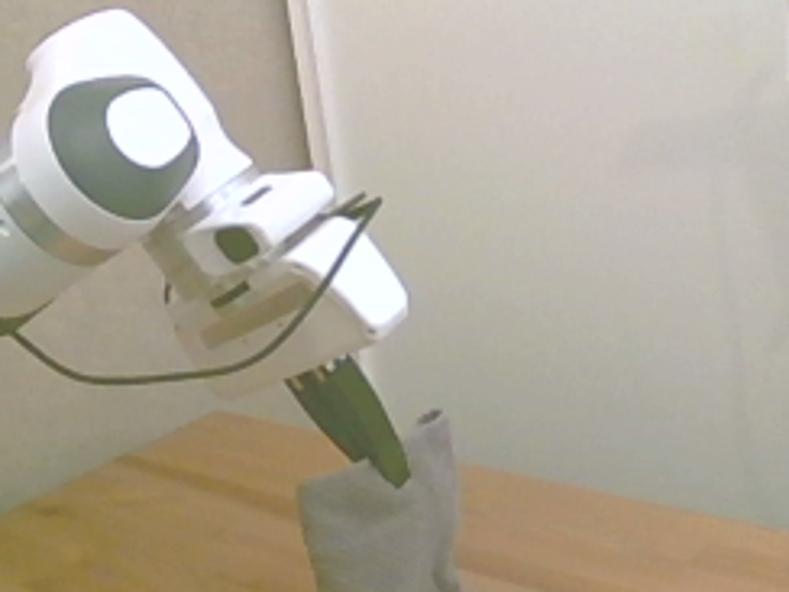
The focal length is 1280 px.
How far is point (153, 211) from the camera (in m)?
0.698
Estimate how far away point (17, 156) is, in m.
0.677
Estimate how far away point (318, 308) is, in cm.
76.1
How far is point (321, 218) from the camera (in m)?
0.757
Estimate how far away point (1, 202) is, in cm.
68.5
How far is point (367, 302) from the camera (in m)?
0.737
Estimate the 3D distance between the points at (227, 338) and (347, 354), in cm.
8.5
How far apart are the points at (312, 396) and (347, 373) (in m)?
0.034
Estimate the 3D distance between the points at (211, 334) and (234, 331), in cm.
3.0
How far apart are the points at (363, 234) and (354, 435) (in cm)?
14.7
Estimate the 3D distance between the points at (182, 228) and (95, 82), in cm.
11.0
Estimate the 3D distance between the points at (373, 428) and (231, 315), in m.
0.117
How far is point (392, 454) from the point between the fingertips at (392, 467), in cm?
1.3
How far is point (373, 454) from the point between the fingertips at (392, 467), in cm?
2.3
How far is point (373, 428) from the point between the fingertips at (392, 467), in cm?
3.5
